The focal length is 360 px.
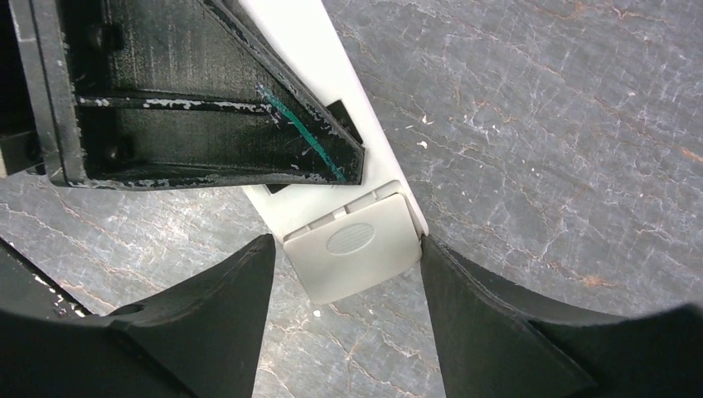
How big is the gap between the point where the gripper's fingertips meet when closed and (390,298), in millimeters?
239

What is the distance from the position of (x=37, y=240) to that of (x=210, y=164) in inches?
14.22

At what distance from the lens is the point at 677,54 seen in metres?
0.37

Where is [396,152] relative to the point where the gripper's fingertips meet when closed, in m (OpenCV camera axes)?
(0.049, -0.065, 0.214)

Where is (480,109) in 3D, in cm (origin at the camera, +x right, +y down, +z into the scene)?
(13.4, -9.2, 36.6)

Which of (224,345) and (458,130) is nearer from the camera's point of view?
(224,345)

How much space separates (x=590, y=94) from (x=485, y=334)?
15.47 inches

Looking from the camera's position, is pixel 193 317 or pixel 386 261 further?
pixel 386 261

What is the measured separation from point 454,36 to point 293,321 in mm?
333

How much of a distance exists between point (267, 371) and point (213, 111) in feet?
1.09

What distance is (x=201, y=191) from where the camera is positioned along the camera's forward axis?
0.36 m

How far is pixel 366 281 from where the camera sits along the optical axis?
144 mm

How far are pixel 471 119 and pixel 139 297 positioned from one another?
0.38 metres

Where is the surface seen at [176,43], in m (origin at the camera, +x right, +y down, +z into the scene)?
(-0.048, -0.043, 0.097)

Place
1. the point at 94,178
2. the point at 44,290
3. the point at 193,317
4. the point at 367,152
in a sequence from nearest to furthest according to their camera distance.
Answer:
1. the point at 193,317
2. the point at 94,178
3. the point at 367,152
4. the point at 44,290

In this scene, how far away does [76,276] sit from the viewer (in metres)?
0.35

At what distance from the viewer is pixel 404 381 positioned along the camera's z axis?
0.37 metres

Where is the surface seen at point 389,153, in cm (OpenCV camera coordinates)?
(1.4, -1.6, 12.6)

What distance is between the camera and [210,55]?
10.0 centimetres

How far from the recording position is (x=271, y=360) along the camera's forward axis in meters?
0.37

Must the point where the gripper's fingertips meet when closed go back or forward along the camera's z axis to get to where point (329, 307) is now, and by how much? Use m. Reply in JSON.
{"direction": "forward", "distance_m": 0.217}

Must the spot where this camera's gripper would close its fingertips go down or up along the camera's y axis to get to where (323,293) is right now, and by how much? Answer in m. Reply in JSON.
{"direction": "down", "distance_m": 0.020}

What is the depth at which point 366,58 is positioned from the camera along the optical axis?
359mm

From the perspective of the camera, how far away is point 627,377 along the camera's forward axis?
43mm

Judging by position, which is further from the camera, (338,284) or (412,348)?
(412,348)

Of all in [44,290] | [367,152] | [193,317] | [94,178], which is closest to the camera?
[193,317]

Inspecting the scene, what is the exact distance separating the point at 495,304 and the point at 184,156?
95mm
